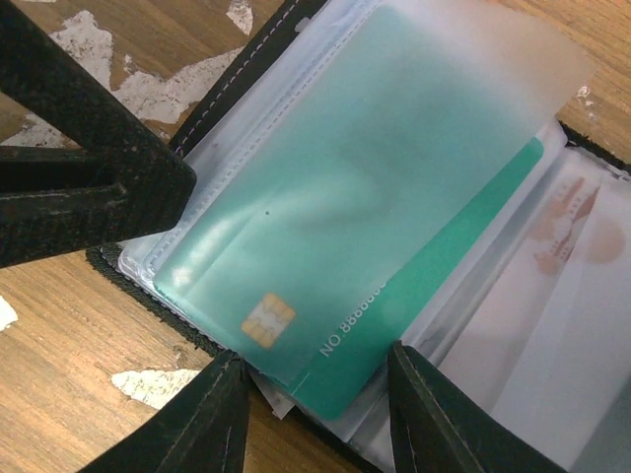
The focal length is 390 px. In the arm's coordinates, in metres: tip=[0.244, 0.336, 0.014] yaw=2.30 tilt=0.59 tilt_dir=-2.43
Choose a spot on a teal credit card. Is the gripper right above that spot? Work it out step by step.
Teal credit card: at (353, 352)
Going straight down, the gripper lands at: (319, 370)
Offset right in the image ≈ 0.007 m
Offset up in the image ≈ 0.005 m
Image right, in the arm's axes = (cos(yaw), sin(yaw)) = (cos(2.30), sin(2.30)) = (-0.666, 0.746)
Image up, in the arm's axes = (-sin(yaw), cos(yaw)) = (-0.746, -0.666)
Move = offset right × image right + offset up × image up = 0.007 × (-0.666, 0.746) + 0.005 × (-0.746, -0.666) = (-0.008, 0.002) m
New position = tip + move = (0.244, 0.336) + (-0.008, 0.002) = (0.236, 0.338) m
Distance to move = √((-0.008)² + 0.002²) = 0.008 m
Lined up (within 0.02 m)? 0.008 < 0.02, so yes
